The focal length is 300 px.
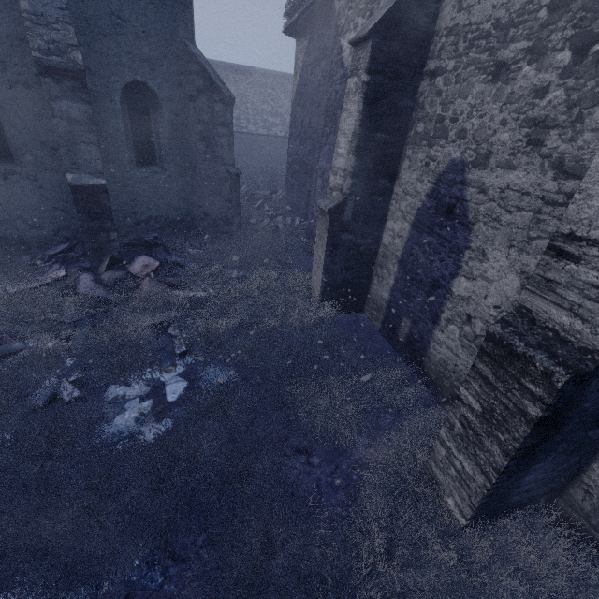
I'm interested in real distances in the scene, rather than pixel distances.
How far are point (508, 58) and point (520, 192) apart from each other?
1532mm

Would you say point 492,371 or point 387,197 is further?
point 387,197

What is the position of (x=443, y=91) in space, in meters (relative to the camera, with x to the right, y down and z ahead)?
(2.06, -2.99, 4.30)

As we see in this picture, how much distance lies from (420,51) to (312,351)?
4.89 metres

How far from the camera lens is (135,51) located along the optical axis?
21.7 ft

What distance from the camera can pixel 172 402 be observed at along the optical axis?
413 centimetres

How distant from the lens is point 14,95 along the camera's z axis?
569cm

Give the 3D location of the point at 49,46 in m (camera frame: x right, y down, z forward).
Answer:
(-4.12, -4.16, 4.93)

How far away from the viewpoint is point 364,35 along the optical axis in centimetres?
429

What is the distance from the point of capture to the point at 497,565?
2.58m

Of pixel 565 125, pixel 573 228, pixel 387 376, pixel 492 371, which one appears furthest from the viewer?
pixel 387 376

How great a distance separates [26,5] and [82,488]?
24.2ft

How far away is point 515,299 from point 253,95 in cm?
3644

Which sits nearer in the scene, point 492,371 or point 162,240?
point 492,371

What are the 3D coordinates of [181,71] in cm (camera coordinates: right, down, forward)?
(-298, -574, 755)

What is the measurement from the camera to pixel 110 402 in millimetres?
3992

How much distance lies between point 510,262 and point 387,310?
2616 millimetres

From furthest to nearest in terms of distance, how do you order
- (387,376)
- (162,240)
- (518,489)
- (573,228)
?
1. (162,240)
2. (387,376)
3. (518,489)
4. (573,228)

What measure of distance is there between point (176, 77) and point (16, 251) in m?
5.69

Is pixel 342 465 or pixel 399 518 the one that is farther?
pixel 342 465

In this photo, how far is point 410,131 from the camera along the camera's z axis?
198 inches

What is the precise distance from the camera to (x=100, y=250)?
6.34m

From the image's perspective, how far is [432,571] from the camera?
2.39m
